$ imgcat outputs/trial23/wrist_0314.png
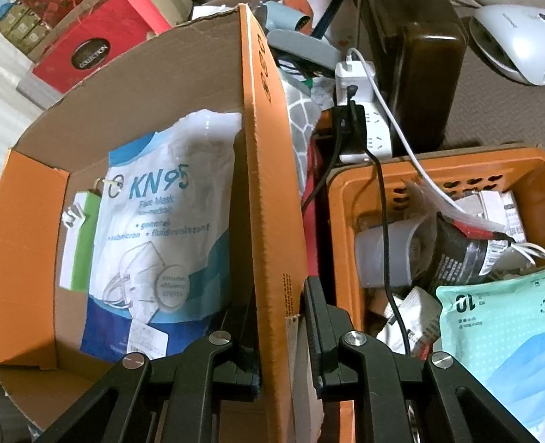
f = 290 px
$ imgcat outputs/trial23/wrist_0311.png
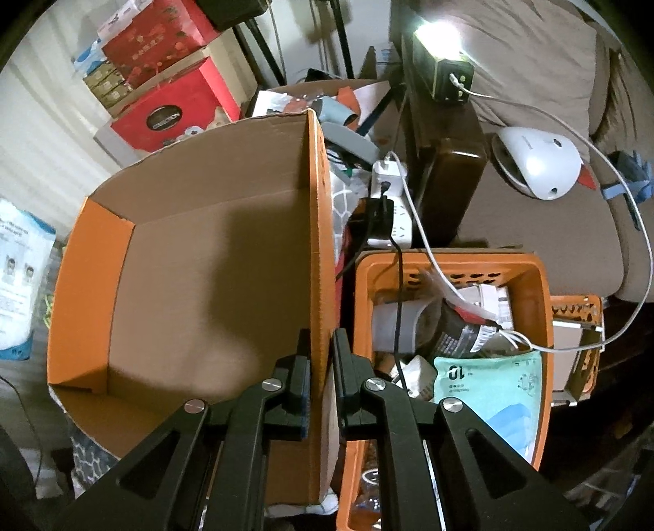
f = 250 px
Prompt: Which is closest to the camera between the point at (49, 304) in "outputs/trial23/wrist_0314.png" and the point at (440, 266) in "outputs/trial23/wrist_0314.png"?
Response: The point at (440, 266) in "outputs/trial23/wrist_0314.png".

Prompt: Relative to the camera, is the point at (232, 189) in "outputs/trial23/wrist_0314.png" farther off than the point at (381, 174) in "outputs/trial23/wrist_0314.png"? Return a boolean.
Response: False

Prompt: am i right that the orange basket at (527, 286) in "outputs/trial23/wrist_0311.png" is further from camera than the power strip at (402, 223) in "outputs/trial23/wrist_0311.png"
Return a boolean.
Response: False

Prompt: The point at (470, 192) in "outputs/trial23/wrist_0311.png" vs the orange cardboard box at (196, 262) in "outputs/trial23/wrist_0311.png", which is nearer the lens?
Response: The orange cardboard box at (196, 262) in "outputs/trial23/wrist_0311.png".

